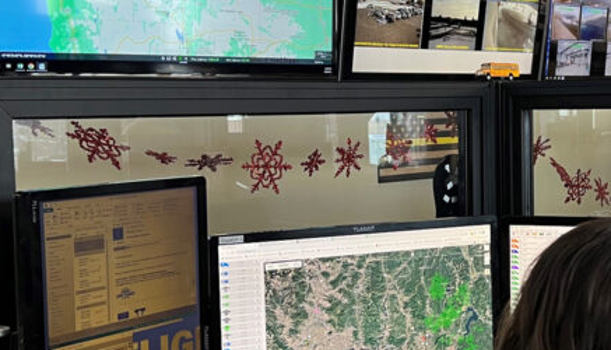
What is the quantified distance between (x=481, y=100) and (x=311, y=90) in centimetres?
43

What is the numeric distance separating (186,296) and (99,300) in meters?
0.16

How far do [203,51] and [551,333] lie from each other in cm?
137

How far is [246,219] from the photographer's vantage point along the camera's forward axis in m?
2.95

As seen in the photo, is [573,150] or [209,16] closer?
[209,16]

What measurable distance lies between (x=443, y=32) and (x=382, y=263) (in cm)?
122

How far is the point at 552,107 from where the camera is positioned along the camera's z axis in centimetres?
197

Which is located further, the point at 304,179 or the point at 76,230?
the point at 304,179

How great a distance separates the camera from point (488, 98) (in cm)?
206

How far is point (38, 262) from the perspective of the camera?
1326 mm

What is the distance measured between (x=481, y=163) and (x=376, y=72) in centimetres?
56

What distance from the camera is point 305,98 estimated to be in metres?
1.82

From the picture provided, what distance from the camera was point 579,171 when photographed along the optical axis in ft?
11.9

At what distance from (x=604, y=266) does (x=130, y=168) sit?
208 centimetres

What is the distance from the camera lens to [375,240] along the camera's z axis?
62.5 inches

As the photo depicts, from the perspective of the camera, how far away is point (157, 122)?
9.26 feet

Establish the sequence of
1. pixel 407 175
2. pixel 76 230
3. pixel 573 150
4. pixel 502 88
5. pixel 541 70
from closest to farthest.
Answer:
pixel 76 230 → pixel 502 88 → pixel 407 175 → pixel 541 70 → pixel 573 150

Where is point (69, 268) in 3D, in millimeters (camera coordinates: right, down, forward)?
(-324, 129, 1368)

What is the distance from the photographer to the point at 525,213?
2.10 m

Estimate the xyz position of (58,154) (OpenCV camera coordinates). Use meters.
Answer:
(-0.64, -0.05, 2.60)

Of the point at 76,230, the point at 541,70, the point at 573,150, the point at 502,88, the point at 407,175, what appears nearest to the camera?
the point at 76,230

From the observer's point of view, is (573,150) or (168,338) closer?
(168,338)

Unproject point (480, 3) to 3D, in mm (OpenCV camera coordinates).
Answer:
(500, -492, 2698)
